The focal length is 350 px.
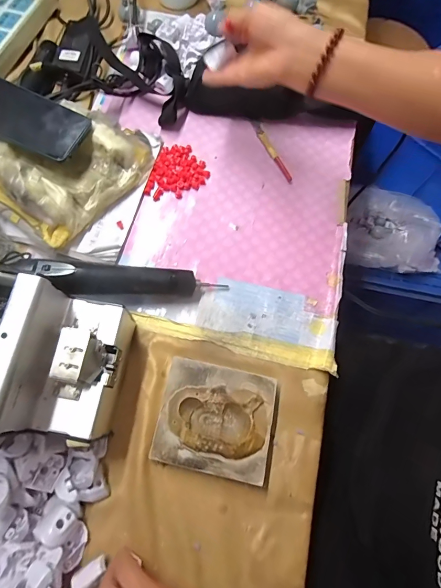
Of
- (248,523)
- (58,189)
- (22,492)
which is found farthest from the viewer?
(58,189)

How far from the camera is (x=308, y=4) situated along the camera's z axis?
59.7 centimetres

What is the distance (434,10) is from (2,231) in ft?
5.082

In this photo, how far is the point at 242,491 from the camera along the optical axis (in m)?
0.378

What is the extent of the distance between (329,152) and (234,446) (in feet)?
1.352

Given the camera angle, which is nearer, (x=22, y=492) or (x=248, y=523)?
(x=22, y=492)

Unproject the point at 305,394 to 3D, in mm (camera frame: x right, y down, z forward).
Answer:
(94, 111, 408)

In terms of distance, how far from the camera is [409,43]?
1096 millimetres

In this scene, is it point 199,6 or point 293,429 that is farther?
point 199,6

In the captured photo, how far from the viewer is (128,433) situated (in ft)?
1.283

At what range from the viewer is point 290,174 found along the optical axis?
48.9 cm

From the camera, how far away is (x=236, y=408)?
1.241 feet

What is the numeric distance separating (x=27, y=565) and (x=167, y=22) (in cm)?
76.0

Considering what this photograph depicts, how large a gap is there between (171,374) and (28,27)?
24.80 inches

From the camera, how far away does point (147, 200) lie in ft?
1.567

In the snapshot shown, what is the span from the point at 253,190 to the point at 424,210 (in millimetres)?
572

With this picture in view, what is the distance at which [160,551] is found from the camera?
14.21 inches

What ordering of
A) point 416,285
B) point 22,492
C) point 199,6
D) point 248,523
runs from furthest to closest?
point 416,285 → point 199,6 → point 248,523 → point 22,492

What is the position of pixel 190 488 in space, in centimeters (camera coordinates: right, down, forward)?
(-3.2, 20.1, 37.8)

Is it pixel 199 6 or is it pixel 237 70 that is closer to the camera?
pixel 237 70

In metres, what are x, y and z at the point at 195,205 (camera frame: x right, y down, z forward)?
(-0.035, -0.123, 0.476)

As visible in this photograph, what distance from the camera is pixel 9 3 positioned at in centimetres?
56.4

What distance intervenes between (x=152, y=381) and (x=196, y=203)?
0.240 metres
